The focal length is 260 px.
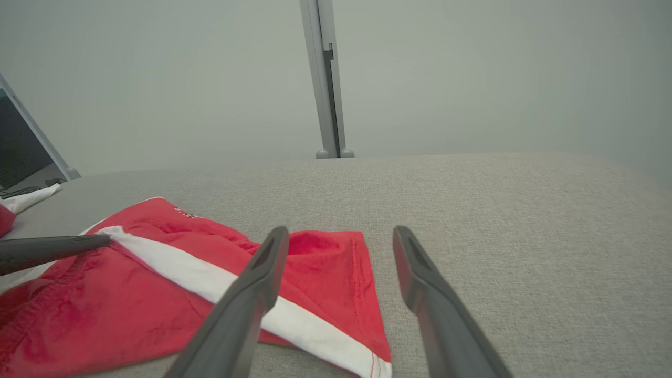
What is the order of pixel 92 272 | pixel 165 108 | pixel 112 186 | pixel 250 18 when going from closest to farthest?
pixel 92 272 < pixel 112 186 < pixel 250 18 < pixel 165 108

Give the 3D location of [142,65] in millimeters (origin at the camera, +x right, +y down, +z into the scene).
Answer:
(-518, -390, 678)

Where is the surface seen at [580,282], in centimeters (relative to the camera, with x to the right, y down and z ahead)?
(19.1, 5.6, 19.5)

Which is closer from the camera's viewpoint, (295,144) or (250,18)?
(250,18)

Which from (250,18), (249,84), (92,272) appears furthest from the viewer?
(249,84)

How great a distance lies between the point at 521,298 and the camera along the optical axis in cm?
19.0

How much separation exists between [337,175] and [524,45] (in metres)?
0.531

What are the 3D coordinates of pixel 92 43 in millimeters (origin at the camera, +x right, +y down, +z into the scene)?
(-647, -446, 654)

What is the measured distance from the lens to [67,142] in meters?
0.867

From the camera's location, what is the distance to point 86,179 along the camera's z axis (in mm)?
500

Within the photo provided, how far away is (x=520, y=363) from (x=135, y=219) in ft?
1.186

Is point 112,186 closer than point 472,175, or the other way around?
point 472,175

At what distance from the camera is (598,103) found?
0.579 metres

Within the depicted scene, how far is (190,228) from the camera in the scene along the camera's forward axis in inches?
10.16

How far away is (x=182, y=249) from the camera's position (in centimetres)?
22.3

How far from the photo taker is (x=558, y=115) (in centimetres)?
61.3

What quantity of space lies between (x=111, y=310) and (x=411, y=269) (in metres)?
0.226

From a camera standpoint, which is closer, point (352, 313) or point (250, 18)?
point (352, 313)

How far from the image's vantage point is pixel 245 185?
0.377m

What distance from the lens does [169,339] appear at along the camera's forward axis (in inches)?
7.13

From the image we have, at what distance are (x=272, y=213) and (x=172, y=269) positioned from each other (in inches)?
4.78

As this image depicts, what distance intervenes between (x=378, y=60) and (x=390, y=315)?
597mm

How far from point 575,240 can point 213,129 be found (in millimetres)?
840
